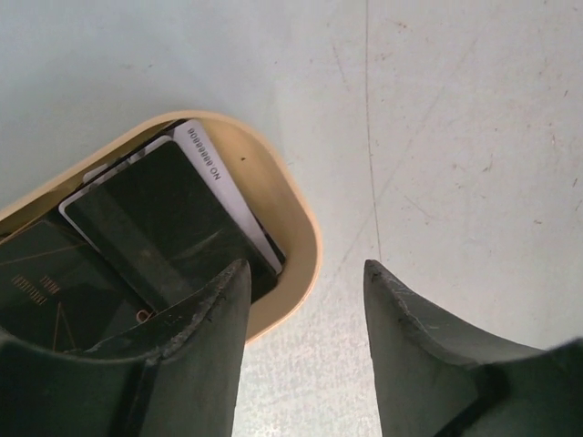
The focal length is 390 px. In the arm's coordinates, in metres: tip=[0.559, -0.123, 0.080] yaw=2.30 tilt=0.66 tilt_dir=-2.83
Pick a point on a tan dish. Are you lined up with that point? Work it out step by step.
Tan dish: pixel (255, 166)
Going straight down, the gripper lands at: (276, 229)
Error right in the picture ~ -0.008 m
Error up in the picture ~ 0.031 m
Picture right, in the arm's axes = (cos(yaw), sin(yaw)) = (cos(2.30), sin(2.30)) = (-0.666, 0.746)
Picture up, in the arm's axes = (-sin(yaw), cos(yaw)) = (-0.746, -0.666)
Move = error right * picture right + error up * picture up = -0.008 * (-0.666, 0.746) + 0.031 * (-0.746, -0.666) = (-0.018, -0.027) m
New position = tip + move = (0.559, -0.123) + (-0.018, -0.027) = (0.541, -0.150) m
Length of the move = sqrt((-0.018)**2 + (-0.027)**2) = 0.032 m
Lined up (within 0.02 m)? 0.032 >= 0.02, so no
